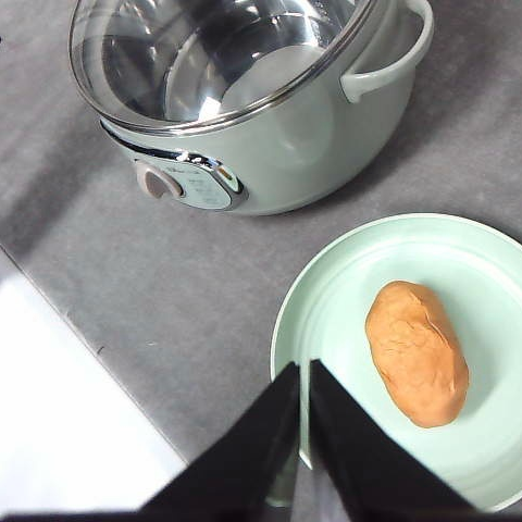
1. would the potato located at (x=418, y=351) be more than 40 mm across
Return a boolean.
True
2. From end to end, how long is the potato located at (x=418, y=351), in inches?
Approximately 3.6 in.
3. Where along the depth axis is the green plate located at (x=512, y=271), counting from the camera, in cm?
Approximately 33.1 cm.
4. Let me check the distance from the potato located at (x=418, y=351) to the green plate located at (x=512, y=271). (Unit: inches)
Approximately 3.6 in.
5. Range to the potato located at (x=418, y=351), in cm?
Approximately 29.8 cm.
